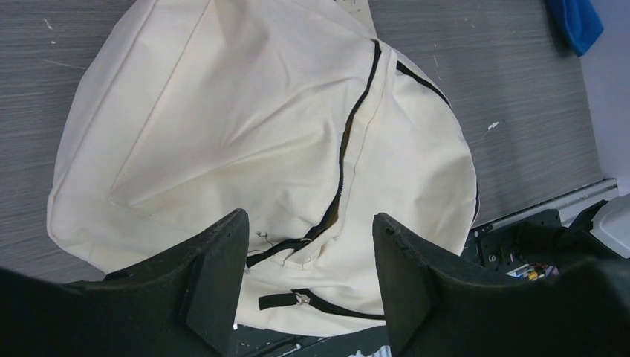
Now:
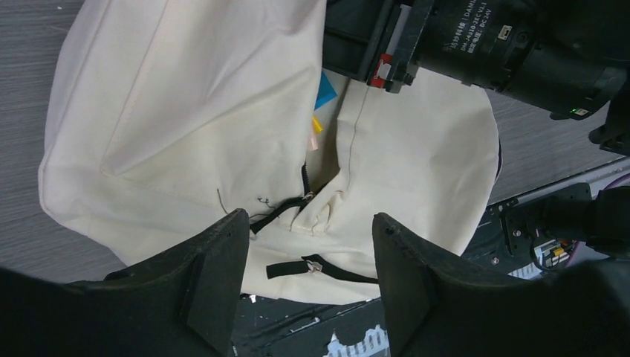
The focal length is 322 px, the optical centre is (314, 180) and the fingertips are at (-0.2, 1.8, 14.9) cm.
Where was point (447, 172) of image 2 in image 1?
[430, 213]
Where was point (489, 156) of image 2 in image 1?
[467, 200]
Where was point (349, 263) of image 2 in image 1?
[335, 296]
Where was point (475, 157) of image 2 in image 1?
[454, 200]
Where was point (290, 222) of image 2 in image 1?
[284, 258]
